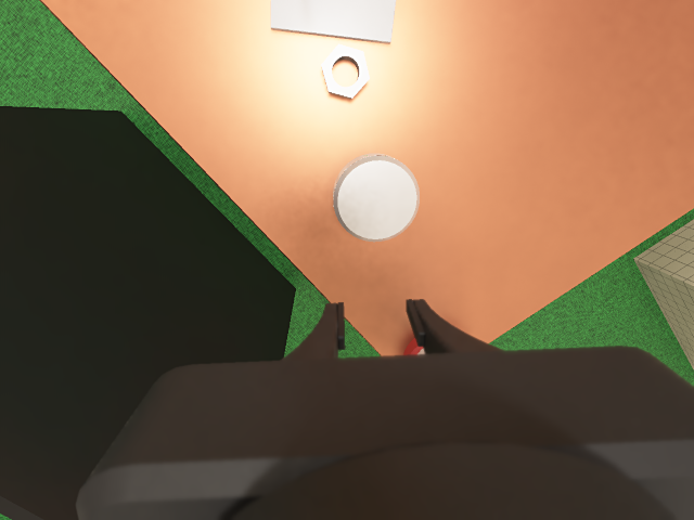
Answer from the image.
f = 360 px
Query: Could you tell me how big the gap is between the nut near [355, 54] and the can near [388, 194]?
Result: approximately 0.053 metres
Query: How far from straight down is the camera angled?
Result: approximately 21°
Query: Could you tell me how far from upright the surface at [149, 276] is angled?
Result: approximately 0°
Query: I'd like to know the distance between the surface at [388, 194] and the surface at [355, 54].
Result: approximately 0.125 metres
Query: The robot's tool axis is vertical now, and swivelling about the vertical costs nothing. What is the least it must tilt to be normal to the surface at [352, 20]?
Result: approximately 0°
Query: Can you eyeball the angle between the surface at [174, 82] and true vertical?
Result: approximately 90°
